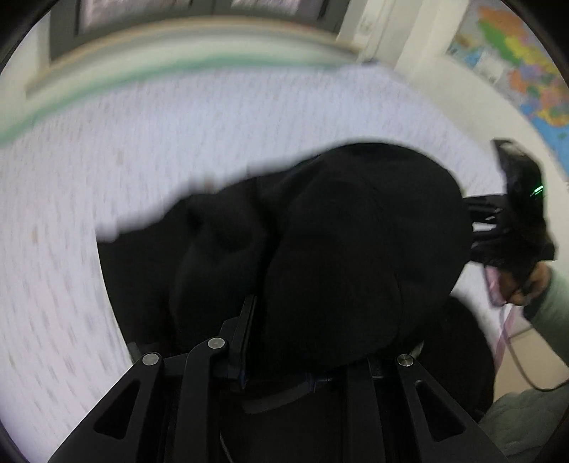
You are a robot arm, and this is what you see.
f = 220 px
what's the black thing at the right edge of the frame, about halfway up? a handheld gripper or robot device
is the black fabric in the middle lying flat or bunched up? It's bunched up, with part of it raised in a big fold.
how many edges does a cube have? A cube has 12 edges.
closest to cam between the bed located at (178, 142) and the spot at (450, 156)? Tell me briefly. I'd say the bed located at (178, 142).
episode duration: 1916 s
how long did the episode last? 1916 s
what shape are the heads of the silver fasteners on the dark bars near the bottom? round
